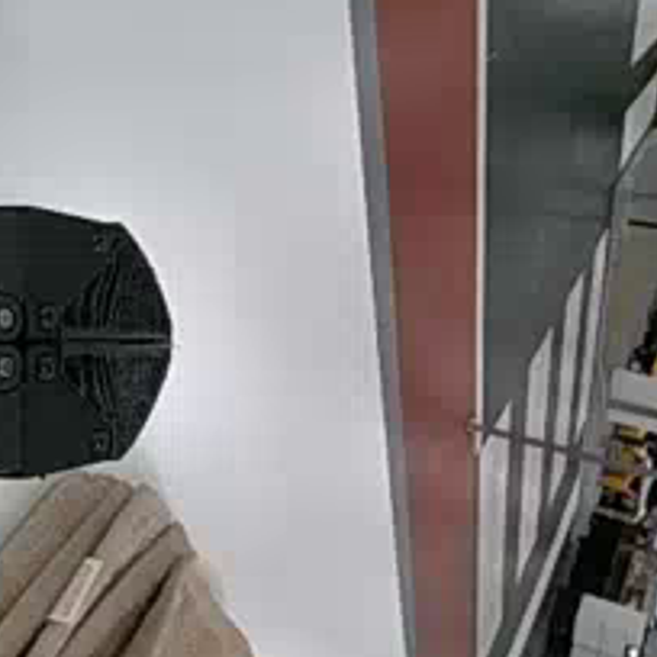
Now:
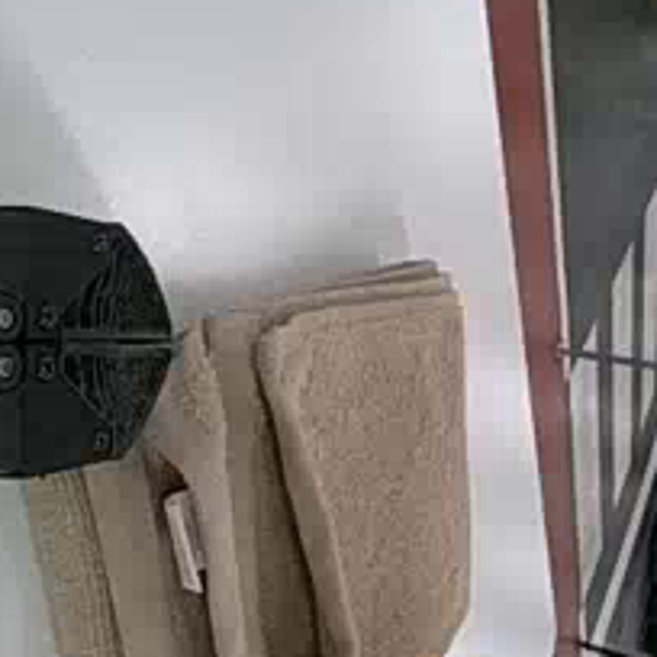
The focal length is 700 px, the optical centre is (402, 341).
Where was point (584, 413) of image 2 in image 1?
[492, 488]
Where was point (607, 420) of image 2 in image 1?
[515, 496]
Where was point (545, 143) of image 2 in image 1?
[474, 230]
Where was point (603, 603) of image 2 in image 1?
out of view
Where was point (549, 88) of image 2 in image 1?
[481, 180]
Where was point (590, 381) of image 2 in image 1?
[501, 458]
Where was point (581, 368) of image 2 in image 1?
[492, 445]
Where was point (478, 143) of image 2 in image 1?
[347, 292]
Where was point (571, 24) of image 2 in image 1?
[507, 124]
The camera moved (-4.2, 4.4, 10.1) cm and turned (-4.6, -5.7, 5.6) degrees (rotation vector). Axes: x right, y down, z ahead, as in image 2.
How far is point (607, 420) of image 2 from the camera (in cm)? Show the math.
Same point in image 1: (515, 496)
Lens distortion: small
Without the rotation = (515, 496) rotated by (4.6, 5.7, -5.6) degrees = (598, 426)
Shift in x = 598 - 607 = -9 px, too small to triangulate
Depth ~ 504.5 cm
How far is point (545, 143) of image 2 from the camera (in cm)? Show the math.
Same point in image 1: (474, 230)
Lens distortion: small
Without the rotation = (474, 230) rotated by (4.6, 5.7, -5.6) degrees = (533, 159)
Shift in y = 159 - 143 = 16 px
Pixels from centre = 159 - 341 = -182 px
Depth = (focal length * move down - pixels from centre * move ahead) / shift = (700 * 4.4 - (-182) * 10.1) / 16 = (3080 - (-1838.2)) / 16 = 4918.2 / 16 = 307.4 cm
